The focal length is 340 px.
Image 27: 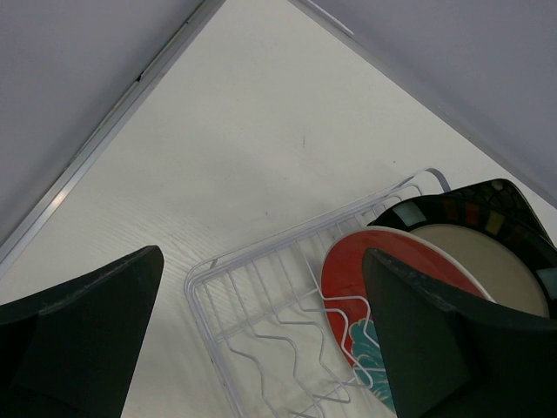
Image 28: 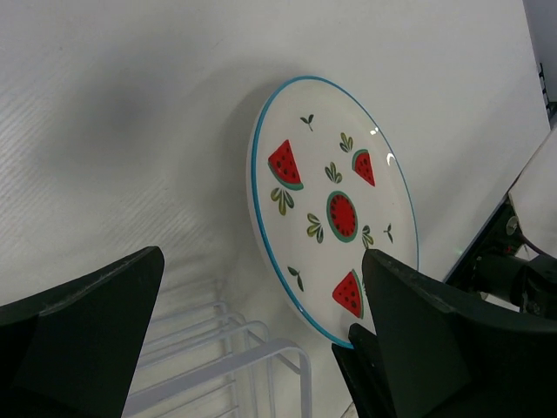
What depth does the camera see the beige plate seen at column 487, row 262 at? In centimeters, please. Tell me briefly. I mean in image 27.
Roughly 31.0 cm from the viewpoint.
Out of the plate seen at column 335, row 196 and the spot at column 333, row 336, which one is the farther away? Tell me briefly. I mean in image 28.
I think the plate seen at column 335, row 196.
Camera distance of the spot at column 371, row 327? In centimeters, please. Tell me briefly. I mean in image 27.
Maybe 34.9 cm.
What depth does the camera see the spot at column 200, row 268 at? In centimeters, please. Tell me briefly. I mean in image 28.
Approximately 27.7 cm.
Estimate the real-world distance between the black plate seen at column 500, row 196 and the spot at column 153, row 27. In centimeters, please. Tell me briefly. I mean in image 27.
They're about 41.0 cm apart.
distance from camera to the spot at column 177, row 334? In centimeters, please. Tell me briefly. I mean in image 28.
Approximately 27.6 cm.
